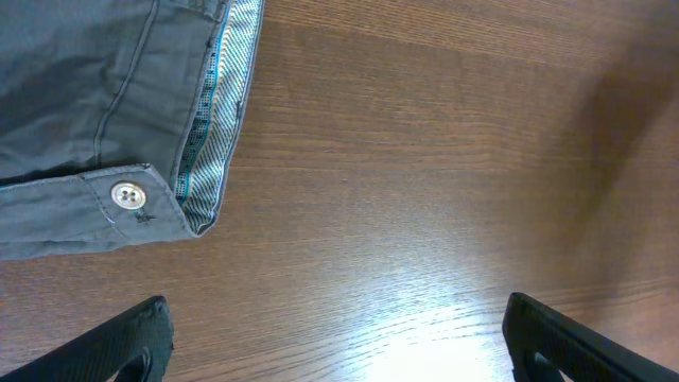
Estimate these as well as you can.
**Question:** Which way in the image, up or down, should the robot move the garment at x=125, y=70 to put it at the small metal button at x=128, y=194?
**Answer:** down

**Question:** Is the small metal button at x=128, y=194 too wide to fit in the gripper, which opens to 30 mm? Write 1 for yes and 0 for no.
**Answer:** 0

